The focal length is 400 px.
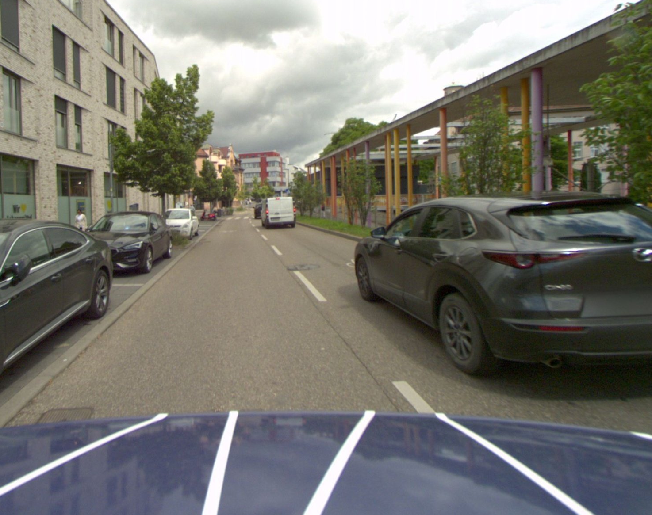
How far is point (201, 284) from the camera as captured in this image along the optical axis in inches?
330

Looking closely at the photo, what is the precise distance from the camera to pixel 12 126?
1322 cm

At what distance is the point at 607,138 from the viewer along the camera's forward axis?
6.46m

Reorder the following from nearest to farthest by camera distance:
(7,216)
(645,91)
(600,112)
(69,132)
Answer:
1. (645,91)
2. (600,112)
3. (7,216)
4. (69,132)

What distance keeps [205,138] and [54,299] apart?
12205 mm

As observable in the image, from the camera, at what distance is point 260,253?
12.0 metres

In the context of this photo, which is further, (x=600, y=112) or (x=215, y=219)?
(x=215, y=219)

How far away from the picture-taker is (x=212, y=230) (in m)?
25.4

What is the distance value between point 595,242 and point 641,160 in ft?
14.1

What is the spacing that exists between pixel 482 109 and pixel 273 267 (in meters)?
6.10

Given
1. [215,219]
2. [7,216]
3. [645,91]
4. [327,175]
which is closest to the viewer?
[645,91]

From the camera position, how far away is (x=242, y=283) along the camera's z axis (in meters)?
8.47

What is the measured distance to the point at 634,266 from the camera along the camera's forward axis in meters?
2.82

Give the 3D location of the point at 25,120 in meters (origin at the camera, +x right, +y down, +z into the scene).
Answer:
(-12.51, -5.63, 13.94)

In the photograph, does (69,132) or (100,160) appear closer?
(69,132)

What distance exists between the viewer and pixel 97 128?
67.2 ft

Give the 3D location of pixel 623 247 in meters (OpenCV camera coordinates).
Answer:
(1.84, -0.09, 3.15)

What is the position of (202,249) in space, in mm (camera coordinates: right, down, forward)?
(-4810, -239, 14818)

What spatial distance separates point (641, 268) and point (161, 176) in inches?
576

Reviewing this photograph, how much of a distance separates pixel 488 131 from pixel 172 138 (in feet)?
31.7

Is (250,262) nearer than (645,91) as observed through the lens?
No

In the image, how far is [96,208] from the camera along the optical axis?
2063cm

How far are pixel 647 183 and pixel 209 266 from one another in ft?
28.3
